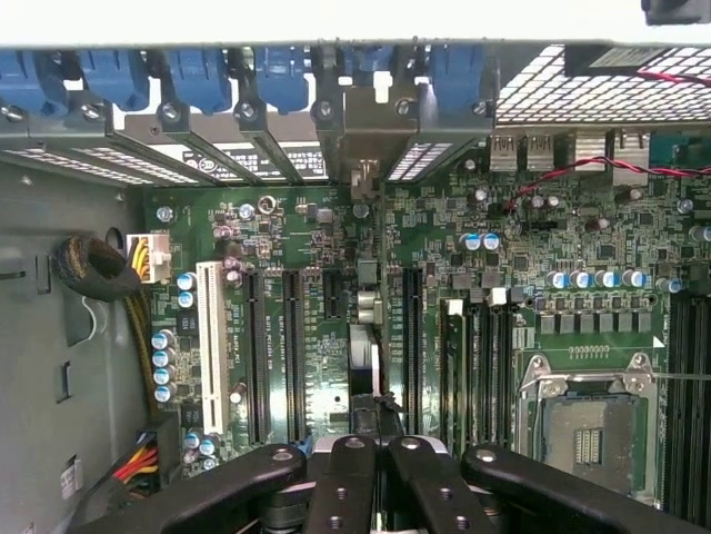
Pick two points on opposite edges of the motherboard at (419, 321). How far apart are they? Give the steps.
Physical span ≈ 27.8 cm
Edge pixels: (152, 304), (677, 338)
Span in the image = sqrt((677 - 152)^2 + (338 - 304)^2) = 526 px
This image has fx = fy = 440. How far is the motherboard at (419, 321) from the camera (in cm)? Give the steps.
Depth = focal length * physical span / span in the image = 440 * 27.8 / 526 = 23.3 cm
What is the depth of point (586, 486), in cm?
8.7
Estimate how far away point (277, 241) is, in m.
0.23
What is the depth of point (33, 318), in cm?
15.3
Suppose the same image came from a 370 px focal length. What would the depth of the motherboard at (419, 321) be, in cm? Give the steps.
Depth = focal length * physical span / span in the image = 370 * 27.8 / 526 = 19.6 cm
